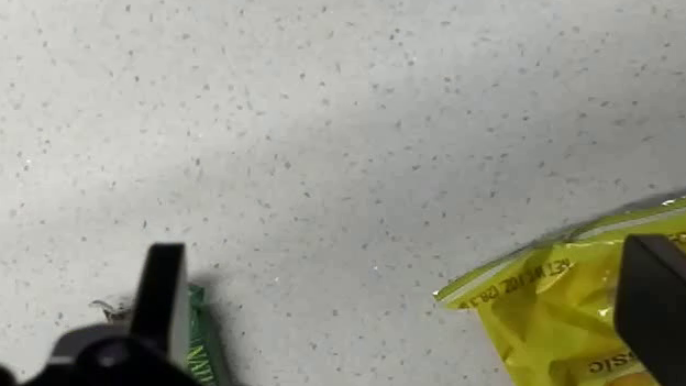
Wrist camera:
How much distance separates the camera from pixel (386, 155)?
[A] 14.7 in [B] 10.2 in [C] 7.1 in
A
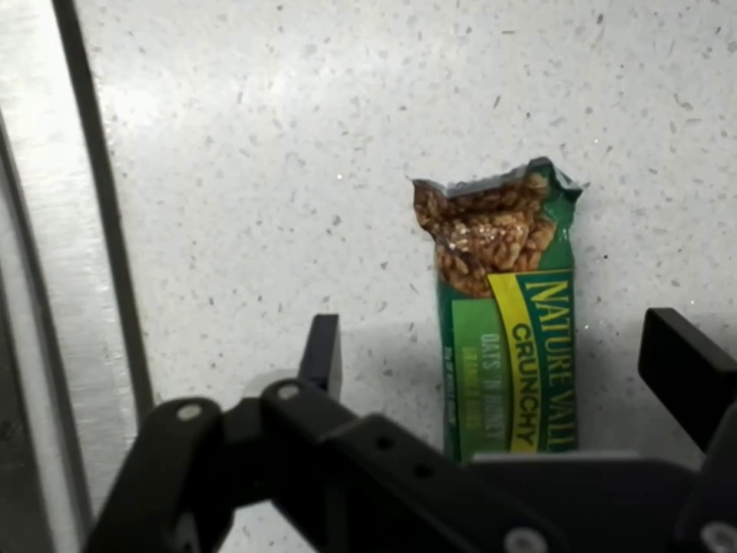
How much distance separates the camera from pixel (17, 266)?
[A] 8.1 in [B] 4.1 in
A
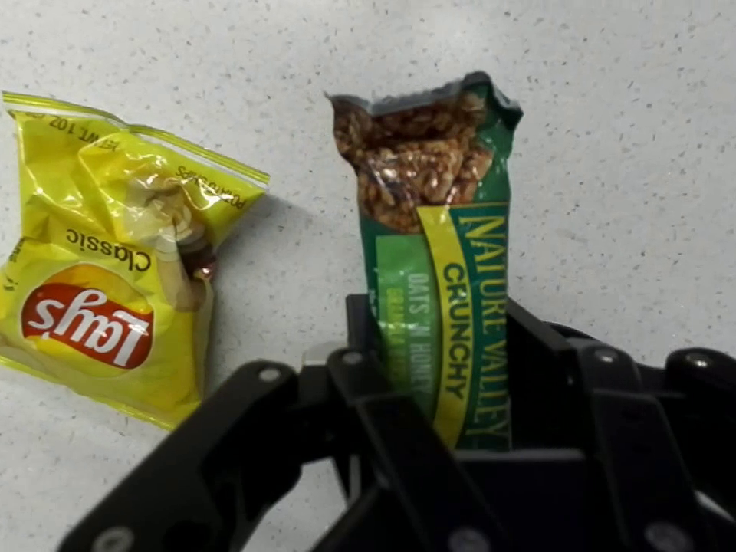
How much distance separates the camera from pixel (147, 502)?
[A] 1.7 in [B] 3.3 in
B
